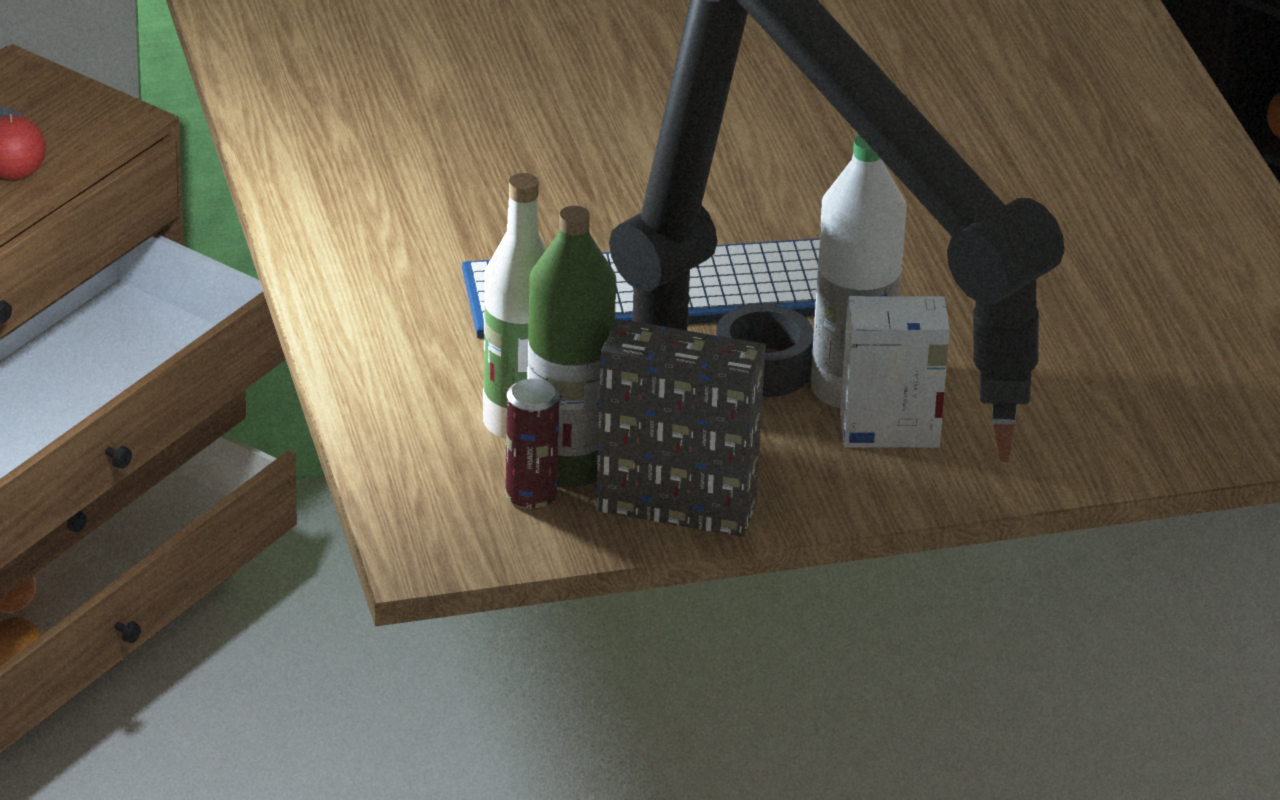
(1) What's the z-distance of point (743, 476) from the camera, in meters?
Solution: approx. 4.83 metres
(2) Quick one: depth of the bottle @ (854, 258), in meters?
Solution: approx. 4.95 metres
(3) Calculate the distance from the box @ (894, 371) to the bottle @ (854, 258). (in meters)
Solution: approx. 0.12 metres
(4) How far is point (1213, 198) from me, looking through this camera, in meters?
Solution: approx. 5.41 metres
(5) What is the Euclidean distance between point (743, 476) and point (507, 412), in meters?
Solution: approx. 0.25 metres
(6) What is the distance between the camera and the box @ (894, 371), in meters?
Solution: approx. 4.95 metres
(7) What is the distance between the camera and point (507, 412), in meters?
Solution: approx. 4.85 metres
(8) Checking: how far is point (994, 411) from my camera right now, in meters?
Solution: approx. 4.61 metres
